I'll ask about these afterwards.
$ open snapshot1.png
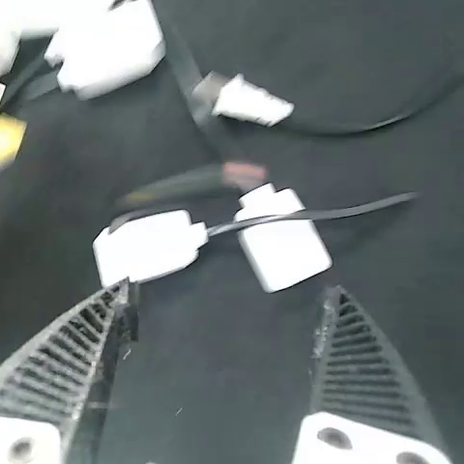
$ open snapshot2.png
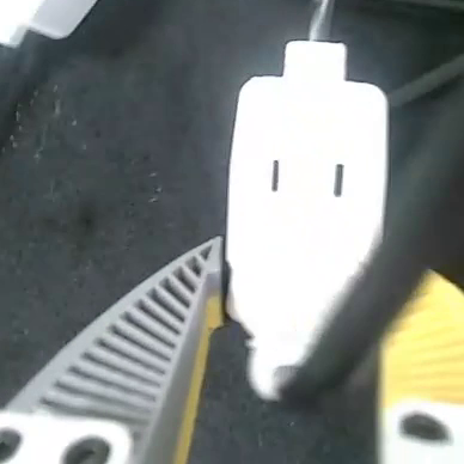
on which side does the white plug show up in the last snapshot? right
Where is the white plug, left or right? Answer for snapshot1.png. left
